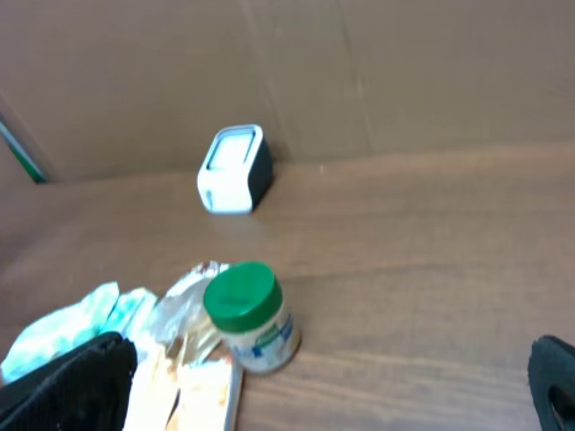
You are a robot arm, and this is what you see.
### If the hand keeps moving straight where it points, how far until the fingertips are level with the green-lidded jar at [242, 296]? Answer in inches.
Something like 8in.

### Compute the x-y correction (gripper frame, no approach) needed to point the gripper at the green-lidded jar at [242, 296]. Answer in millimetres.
Shift 83mm left and 137mm down.

